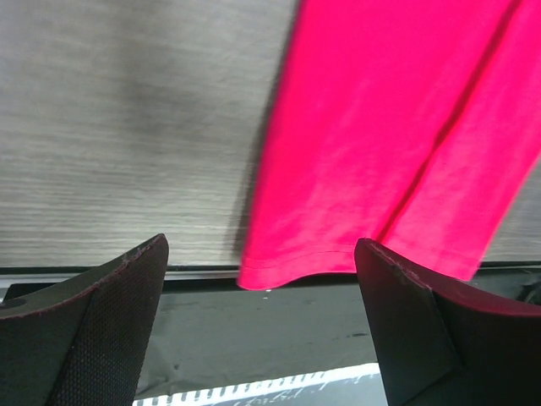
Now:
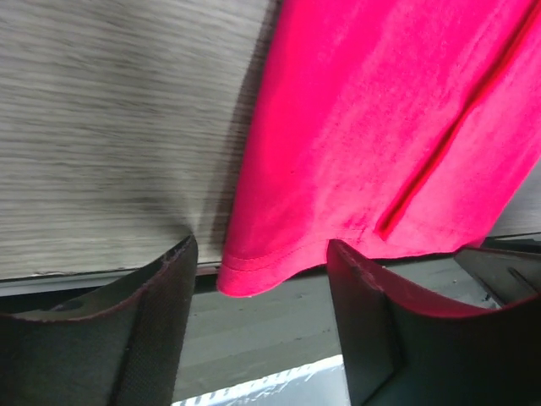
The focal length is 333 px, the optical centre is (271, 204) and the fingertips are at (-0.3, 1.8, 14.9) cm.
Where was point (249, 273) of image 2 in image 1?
[260, 271]
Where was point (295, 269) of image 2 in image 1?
[299, 273]
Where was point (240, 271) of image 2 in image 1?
[253, 269]
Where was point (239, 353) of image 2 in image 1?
[257, 350]
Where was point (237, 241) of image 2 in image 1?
[252, 246]
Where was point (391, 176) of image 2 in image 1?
[377, 201]
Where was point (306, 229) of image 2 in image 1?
[307, 241]
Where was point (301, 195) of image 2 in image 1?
[300, 214]
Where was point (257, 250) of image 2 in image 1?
[267, 253]
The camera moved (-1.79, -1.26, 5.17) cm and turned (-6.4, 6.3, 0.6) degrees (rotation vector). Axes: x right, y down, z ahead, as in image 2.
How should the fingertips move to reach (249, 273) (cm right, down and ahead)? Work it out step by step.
In image 1: (260, 271)
Lens distortion: small
With the camera's turn undone = (260, 271) rotated by (6.4, -6.3, -0.6) degrees = (224, 234)
Shift in y = 234 - 273 = -39 px
Pixels from centre = 234 - 204 = 30 px
Depth = (focal length * move down - pixels from centre * move ahead) / shift = (333 * (-1.26) - 30 * 5.17) / (-39) = (-419.58 - 155.1) / (-39) = -574.68 / (-39) = 14.7 cm
Right of the camera = (x - centre x) * depth / focal length = (249 - 271) * 14.7 / 333 = -1.0 cm
Down from the camera = (y - centre y) * depth / focal length = (273 - 204) * 14.7 / 333 = 3.0 cm
Offset = (right, down, depth) - fingertips = (-1.0, 3.0, 14.7) - (-0.3, 1.8, 14.9) = (-0.7, 1.2, -0.2) cm
Between the fingers? yes
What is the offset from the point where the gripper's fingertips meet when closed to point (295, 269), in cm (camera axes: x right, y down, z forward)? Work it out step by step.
In image 1: (299, 273)
Lens distortion: small
With the camera's turn undone = (299, 273) rotated by (6.4, -6.3, -0.6) degrees = (263, 235)
Shift in y = 235 - 269 = -34 px
Pixels from centre = 235 - 204 = 31 px
Depth = (focal length * move down - pixels from centre * move ahead) / shift = (333 * (-1.26) - 31 * 5.17) / (-34) = (-419.58 - 160.27) / (-34) = -579.85 / (-34) = 17.1 cm
Right of the camera = (x - centre x) * depth / focal length = (295 - 271) * 17.1 / 333 = 1.2 cm
Down from the camera = (y - centre y) * depth / focal length = (269 - 204) * 17.1 / 333 = 3.3 cm
Offset = (right, down, depth) - fingertips = (1.2, 3.3, 17.1) - (-0.3, 1.8, 14.9) = (1.5, 1.5, 2.2) cm
Between the fingers? no
